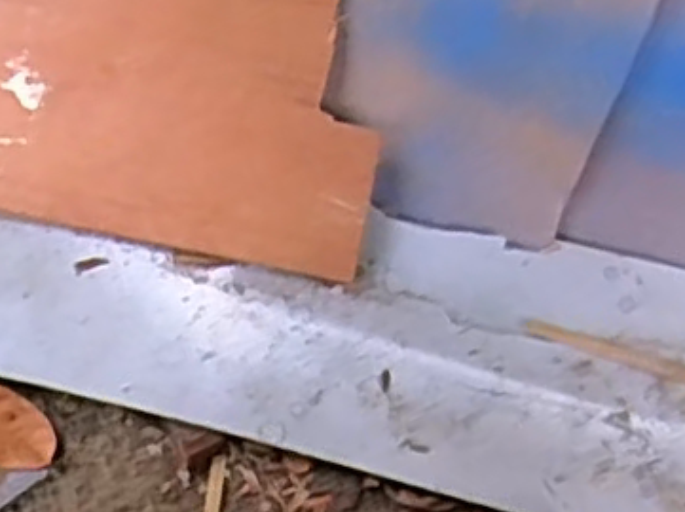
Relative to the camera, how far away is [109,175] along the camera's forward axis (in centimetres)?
108.8

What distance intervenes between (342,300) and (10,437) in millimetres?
338

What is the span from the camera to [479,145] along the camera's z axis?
1103 mm

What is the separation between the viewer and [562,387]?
1046mm

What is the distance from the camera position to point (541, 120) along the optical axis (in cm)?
108.2

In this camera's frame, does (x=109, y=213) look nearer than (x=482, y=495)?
No

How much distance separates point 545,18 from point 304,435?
466mm

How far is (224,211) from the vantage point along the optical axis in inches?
42.70

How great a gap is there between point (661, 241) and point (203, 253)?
1.499ft

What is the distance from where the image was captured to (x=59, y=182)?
1087mm

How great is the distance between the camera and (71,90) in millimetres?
1095

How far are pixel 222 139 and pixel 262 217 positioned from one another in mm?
88

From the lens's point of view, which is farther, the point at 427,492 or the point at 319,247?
the point at 319,247

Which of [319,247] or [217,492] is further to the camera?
[319,247]

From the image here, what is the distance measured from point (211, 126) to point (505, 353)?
1.207 ft

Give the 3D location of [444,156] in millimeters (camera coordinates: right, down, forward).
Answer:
(105, -103, 1112)

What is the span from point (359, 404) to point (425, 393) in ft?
0.211

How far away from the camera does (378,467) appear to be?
3.204 feet

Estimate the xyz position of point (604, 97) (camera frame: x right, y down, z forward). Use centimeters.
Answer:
(25.6, -15.5, 106.2)

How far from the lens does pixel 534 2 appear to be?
106.0cm

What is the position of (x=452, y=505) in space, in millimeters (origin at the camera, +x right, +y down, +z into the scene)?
(96, 218, 966)
